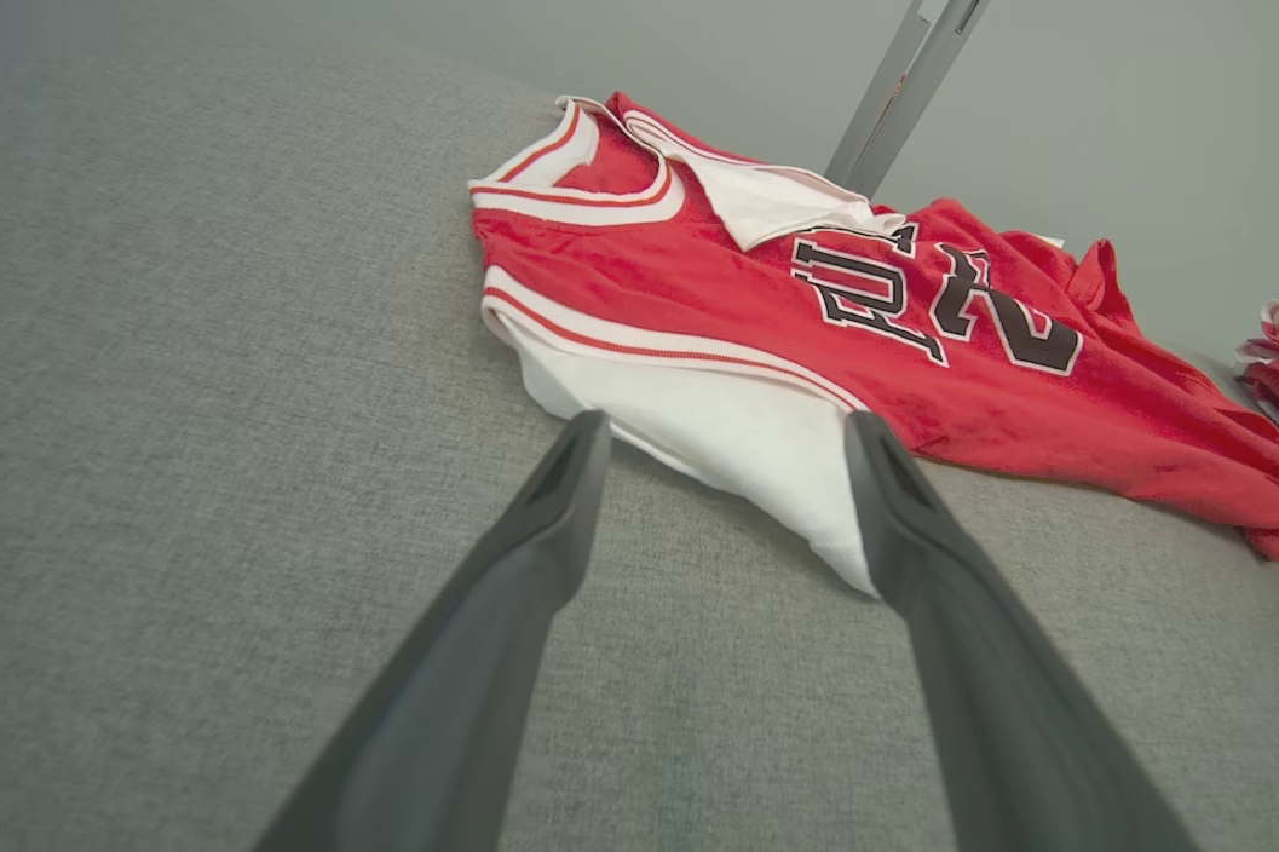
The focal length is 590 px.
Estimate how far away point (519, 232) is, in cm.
22.7
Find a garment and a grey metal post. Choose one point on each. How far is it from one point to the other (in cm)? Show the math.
Garment: pixel (750, 332), depth ~ 23.2 cm
Grey metal post: pixel (914, 86), depth ~ 65.5 cm
Difference in the image plane ~ 39.1 cm
Depth difference = 65.5 - 23.2 = 42.3 cm
Straight-line distance = sqrt(difference in the image plane**2 + depth difference**2) = sqrt(39.1**2 + 42.3**2) = 57.6 cm
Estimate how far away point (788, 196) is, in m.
0.31
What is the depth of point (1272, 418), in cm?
41.4
